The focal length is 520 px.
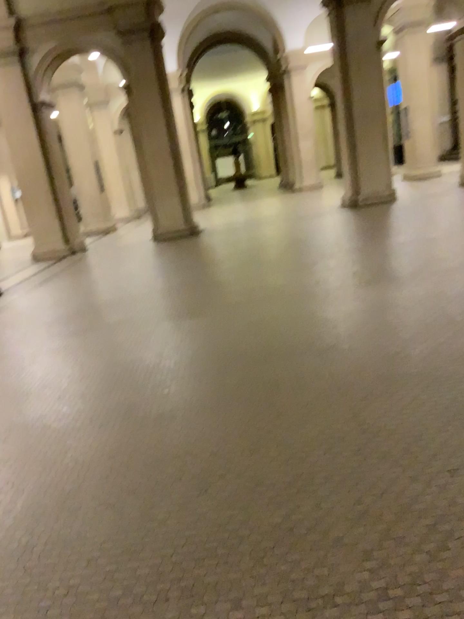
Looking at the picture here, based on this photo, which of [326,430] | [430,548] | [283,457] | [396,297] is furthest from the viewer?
[396,297]

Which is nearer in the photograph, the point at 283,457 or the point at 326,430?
the point at 283,457

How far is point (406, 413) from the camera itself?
2.52 m

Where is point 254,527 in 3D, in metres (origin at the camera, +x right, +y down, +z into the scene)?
(0.08, 0.83, 1.91)

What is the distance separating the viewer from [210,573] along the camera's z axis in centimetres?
172

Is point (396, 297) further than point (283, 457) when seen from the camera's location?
Yes

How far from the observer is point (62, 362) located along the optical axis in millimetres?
4242

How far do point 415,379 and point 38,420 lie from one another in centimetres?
227

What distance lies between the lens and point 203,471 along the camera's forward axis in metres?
2.32

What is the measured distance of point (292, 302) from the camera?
15.8 ft

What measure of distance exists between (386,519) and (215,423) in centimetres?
113

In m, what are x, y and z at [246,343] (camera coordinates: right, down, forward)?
(0.12, 0.31, 3.94)

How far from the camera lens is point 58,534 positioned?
2.07 meters

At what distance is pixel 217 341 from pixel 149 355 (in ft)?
1.79

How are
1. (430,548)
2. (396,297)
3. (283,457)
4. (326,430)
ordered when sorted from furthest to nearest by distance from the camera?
1. (396,297)
2. (326,430)
3. (283,457)
4. (430,548)

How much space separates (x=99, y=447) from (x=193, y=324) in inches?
81.2

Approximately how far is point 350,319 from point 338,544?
250 cm

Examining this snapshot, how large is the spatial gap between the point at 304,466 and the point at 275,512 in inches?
12.2

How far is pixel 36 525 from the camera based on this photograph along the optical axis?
7.09ft

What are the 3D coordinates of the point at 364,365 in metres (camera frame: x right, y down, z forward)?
(0.83, 0.38, 3.18)

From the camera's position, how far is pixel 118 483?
7.70 ft

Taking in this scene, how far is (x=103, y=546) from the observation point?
1.94 m
